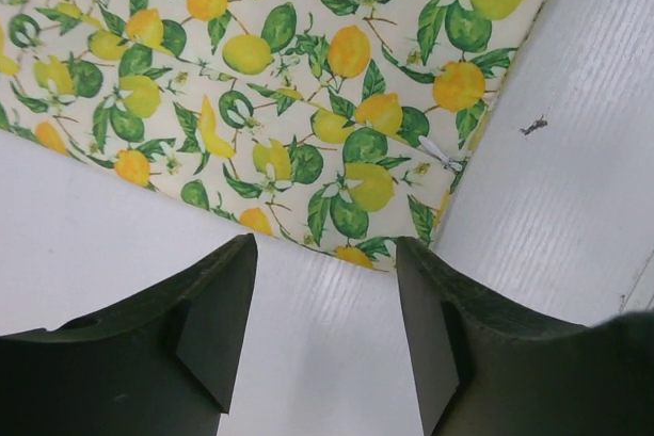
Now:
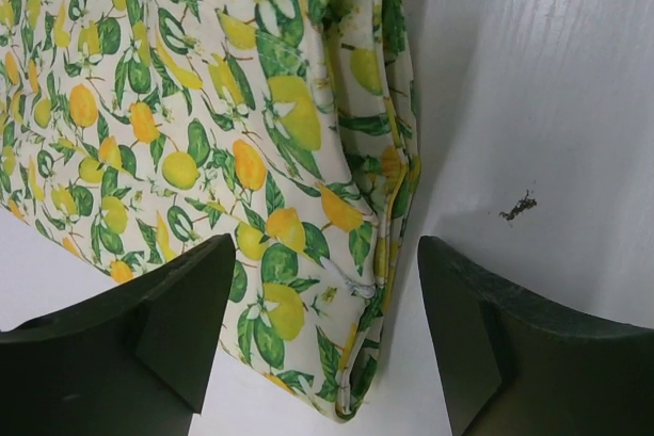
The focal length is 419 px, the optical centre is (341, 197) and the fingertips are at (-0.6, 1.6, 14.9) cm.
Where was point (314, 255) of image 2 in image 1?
[408, 136]
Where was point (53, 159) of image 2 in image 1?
[40, 27]
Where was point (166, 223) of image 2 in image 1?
[216, 109]
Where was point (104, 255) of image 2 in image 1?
[111, 142]
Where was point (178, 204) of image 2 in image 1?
[238, 89]
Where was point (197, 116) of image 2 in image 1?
[293, 1]
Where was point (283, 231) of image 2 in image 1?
[375, 116]
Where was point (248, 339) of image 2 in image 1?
[322, 216]
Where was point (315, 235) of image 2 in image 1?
[415, 117]
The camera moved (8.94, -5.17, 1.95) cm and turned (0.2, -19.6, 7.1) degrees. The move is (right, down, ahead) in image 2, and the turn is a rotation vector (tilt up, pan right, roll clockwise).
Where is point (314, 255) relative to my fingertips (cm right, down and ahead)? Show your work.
In image 1: (408, 136)
Lens distortion: small
Corrected for the turn = (408, 136) rotated by (-0.2, 19.6, -7.1) degrees = (560, 112)
Parallax in x = 560 − 314 = 246 px
Pixels from centre = 560 − 341 = 219 px
Depth = (focal length × move right − pixels from centre × move ahead) / parallax = (419 × 8.94 − 219 × 1.95) / 246 = (3745.86 − 427.05) / 246 = 3318.81 / 246 = 13.5 cm
Right of the camera = (x − centre x) × depth / focal length = (314 − 341) × 13.5 / 419 = -0.9 cm
Down from the camera = (y − centre y) × depth / focal length = (255 − 197) × 13.5 / 419 = 1.9 cm
Offset = (right, down, depth) − fingertips = (-0.9, 1.9, 13.5) − (-0.6, 1.6, 14.9) = (-0.3, 0.3, -1.4) cm
Between the fingers? yes
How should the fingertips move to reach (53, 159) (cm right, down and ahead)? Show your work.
In image 1: (40, 27)
Lens distortion: small
Corrected for the turn = (40, 27) rotated by (-0.2, 19.6, -7.1) degrees = (206, 80)
Parallax in x = 206 − 53 = 153 px
Pixels from centre = 206 − 341 = -135 px
Depth = (focal length × move right − pixels from centre × move ahead) / parallax = (419 × 8.94 − (-135) × 1.95) / 153 = (3745.86 − (-263.25)) / 153 = 4009.11 / 153 = 26.2 cm
Right of the camera ≈ -18.2 cm
Down from the camera ≈ -2.4 cm
Offset = (right, down, depth) − fingertips = (-18.2, -2.4, 26.2) − (-0.6, 1.6, 14.9) = (-17.6, -4.0, 11.3) cm
Between the fingers? no
